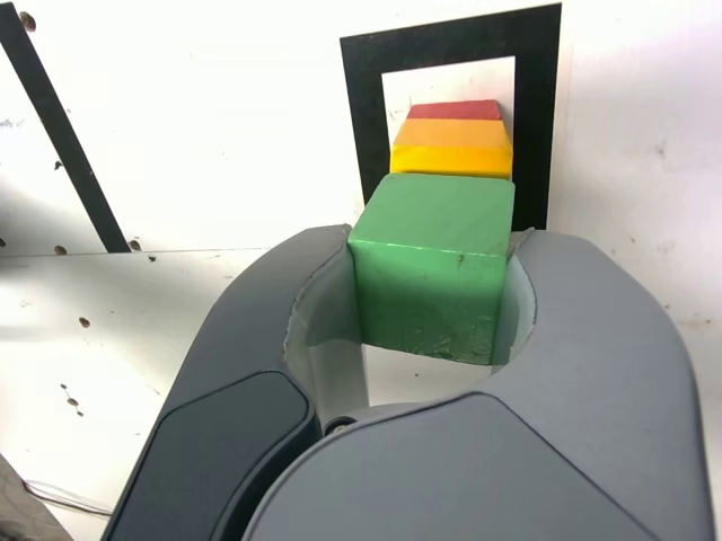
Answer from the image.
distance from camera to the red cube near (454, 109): 0.197 m
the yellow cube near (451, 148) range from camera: 0.144 m
